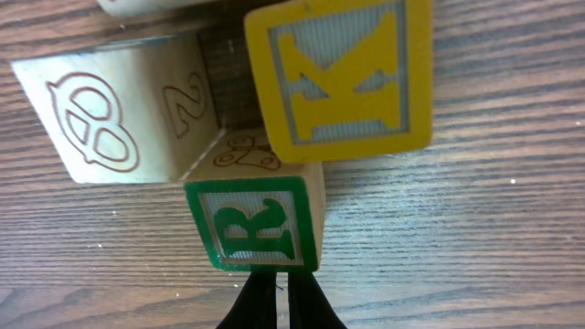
- Tell me how far into the scene the spot at pixel (x=480, y=83) sits, measured from the camera. Round it.
- It's roughly 8 centimetres from the lens.
- I want to know how far the spot at pixel (x=241, y=165) is from the camera. Round it.
- Roughly 7 centimetres.
- checking depth order, the spot at pixel (x=523, y=72) or the spot at pixel (x=81, y=202) nearer the camera?
- Looks like the spot at pixel (x=523, y=72).
- distance from camera to the spot at pixel (x=469, y=66)? Round it.
- I'd estimate 8 centimetres.
